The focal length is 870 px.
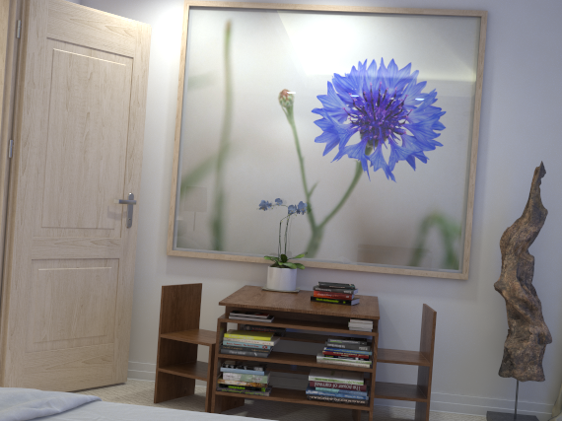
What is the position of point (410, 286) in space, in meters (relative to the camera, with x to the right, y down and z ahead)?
(0.71, 0.42, 4.86)

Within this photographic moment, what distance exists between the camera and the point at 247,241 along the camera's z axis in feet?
16.2

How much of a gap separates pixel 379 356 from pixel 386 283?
63 centimetres

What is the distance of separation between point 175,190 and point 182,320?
0.78m

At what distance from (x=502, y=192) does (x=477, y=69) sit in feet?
2.24

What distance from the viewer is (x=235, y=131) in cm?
495

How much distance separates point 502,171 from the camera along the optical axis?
15.8 ft

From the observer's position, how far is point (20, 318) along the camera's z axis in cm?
424

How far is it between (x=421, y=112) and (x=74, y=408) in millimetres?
3094

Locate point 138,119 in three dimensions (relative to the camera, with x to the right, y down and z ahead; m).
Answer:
(-0.79, -0.50, 4.81)

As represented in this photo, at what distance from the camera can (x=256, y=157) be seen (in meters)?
4.93

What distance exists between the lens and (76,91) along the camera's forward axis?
14.6ft

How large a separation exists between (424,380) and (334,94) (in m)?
1.63

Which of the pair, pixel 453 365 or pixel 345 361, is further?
pixel 453 365

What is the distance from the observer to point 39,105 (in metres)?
4.25

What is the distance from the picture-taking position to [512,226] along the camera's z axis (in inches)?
182

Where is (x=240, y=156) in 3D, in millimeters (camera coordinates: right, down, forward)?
(-233, -307, 4942)

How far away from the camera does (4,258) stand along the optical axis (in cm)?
418

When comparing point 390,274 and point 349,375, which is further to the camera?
point 390,274

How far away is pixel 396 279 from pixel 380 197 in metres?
0.46
